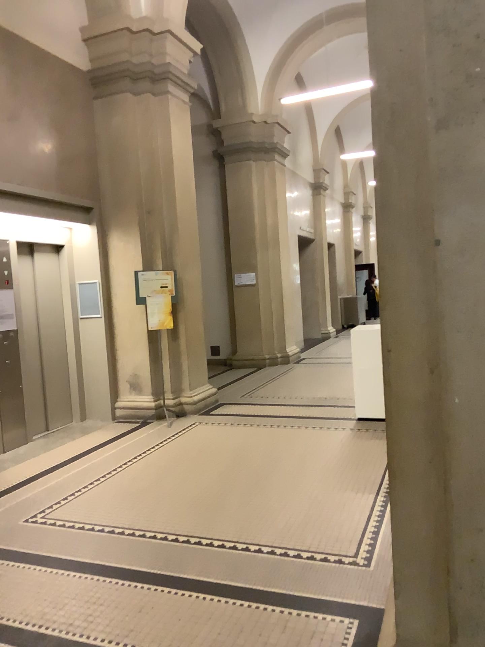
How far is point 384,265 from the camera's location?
179 cm

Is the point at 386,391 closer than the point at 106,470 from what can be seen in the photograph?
Yes

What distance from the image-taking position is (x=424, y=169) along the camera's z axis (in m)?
1.62

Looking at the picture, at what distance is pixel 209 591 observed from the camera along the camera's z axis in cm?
271

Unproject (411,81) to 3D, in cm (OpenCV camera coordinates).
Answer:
(53, -73, 167)

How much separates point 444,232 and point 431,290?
17cm

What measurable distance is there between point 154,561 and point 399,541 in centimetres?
173

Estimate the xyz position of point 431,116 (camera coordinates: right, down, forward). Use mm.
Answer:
(550, -577, 1545)

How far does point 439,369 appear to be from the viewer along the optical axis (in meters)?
1.54

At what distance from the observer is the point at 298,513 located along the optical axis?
357 cm

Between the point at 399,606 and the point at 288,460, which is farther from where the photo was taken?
the point at 288,460

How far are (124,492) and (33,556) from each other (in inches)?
38.3

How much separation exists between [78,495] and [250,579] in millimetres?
1829

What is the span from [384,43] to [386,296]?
80 cm

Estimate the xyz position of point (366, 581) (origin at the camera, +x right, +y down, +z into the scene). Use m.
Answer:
(0.64, 1.35, 2.73)

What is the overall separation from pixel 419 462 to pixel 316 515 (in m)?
2.01

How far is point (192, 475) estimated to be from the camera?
174 inches

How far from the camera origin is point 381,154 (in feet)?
5.73

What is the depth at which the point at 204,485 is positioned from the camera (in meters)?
4.18

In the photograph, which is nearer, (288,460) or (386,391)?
(386,391)

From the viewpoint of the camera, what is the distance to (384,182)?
1759 mm
